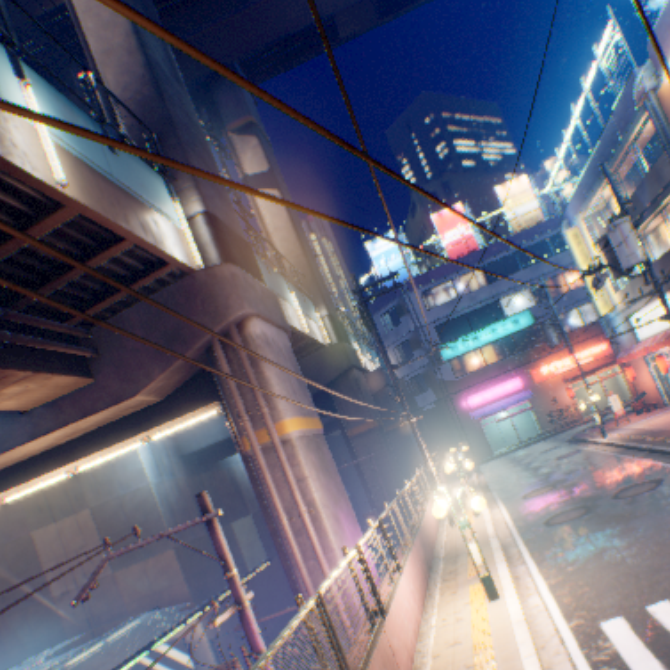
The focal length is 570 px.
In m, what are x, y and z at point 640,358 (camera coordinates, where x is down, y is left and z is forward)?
(1.34, -16.88, 29.77)

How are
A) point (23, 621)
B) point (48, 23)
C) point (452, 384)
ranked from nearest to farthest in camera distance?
point (23, 621)
point (48, 23)
point (452, 384)

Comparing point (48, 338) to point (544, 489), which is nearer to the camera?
point (48, 338)

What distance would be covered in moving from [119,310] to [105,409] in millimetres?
2784

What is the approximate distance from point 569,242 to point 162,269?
2552cm

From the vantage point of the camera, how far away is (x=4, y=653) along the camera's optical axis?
83.4 feet

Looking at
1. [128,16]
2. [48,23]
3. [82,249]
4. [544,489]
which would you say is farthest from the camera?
[48,23]

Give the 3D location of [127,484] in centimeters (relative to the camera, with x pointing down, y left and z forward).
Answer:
(671, 898, 2537)

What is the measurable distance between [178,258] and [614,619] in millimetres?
11581

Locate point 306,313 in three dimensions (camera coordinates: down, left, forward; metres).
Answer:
(-0.80, 1.15, 26.56)

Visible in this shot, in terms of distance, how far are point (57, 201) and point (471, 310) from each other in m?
38.1

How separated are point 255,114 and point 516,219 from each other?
24586 millimetres

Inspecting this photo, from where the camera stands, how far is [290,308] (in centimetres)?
2376

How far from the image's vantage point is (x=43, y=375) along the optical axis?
1341 cm

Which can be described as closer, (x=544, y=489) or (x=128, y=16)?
(x=128, y=16)

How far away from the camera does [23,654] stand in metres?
25.2

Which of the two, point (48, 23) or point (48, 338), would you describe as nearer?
point (48, 338)

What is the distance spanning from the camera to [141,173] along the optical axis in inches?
553

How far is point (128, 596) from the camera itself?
2456 centimetres

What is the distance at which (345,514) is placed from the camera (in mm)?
15258

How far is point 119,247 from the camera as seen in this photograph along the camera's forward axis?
12490mm

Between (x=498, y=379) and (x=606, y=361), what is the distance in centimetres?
842

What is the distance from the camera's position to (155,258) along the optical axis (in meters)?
14.1
